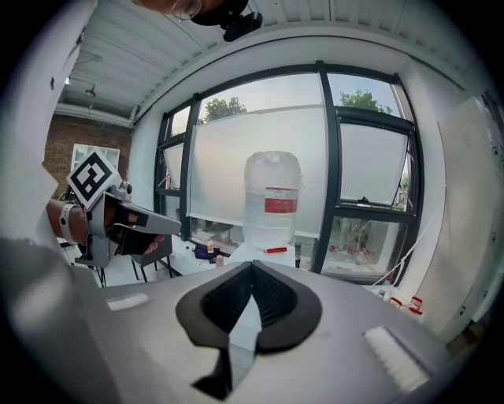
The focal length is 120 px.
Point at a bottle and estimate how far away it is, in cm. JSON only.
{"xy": [272, 173], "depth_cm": 45.2}
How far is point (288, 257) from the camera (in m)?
0.517
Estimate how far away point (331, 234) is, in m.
0.957
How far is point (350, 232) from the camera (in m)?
0.895
